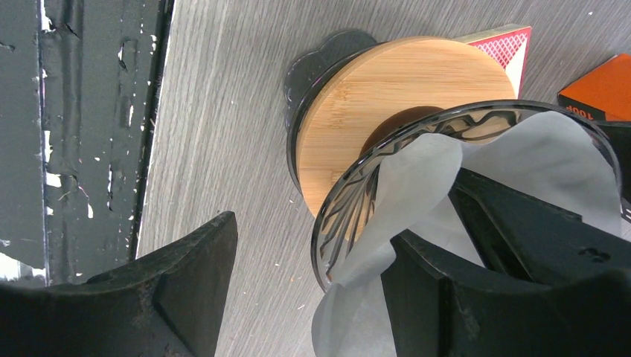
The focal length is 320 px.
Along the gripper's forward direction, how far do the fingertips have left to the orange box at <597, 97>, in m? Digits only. 0.13
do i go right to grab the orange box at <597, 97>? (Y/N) Y.
